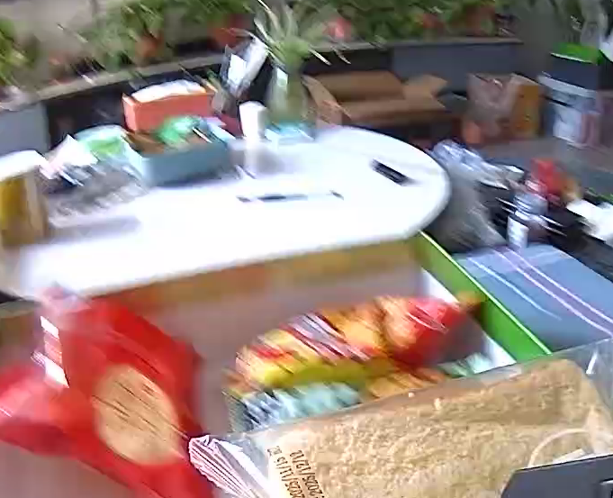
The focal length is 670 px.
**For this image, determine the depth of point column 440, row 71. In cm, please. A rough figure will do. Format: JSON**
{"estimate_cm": 272}

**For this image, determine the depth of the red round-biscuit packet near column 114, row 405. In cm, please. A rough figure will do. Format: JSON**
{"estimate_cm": 29}

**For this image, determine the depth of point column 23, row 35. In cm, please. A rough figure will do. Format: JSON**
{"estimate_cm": 220}

